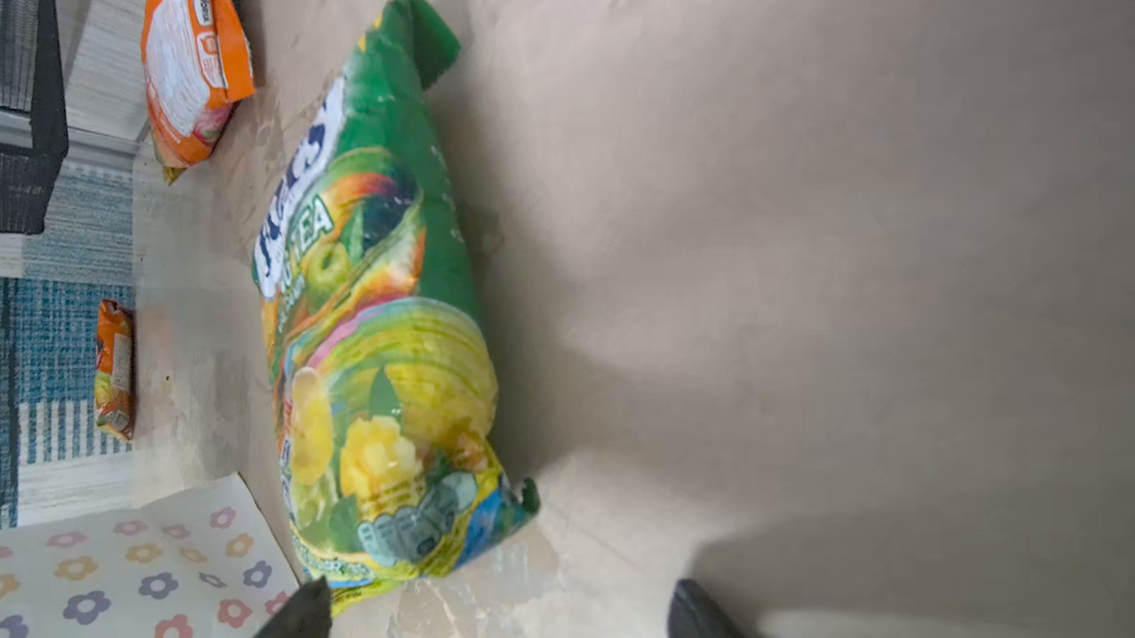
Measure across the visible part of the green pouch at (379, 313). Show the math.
Physical size ≈ 12.3 cm
Edge pixels: (338, 77), (425, 577)
Apparent size = √((425 − 338)² + (577 − 77)²) = 508 px
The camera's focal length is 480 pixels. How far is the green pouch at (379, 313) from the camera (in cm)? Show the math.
Depth = focal length × physical size ÷ apparent size = 480 × 12.3 ÷ 508 = 11.6 cm
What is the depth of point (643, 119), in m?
0.104
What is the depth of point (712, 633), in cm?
7.8
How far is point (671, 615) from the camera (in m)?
0.093
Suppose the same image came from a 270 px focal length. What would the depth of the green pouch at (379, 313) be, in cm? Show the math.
Depth = focal length × physical size ÷ apparent size = 270 × 12.3 ÷ 508 = 6.5 cm
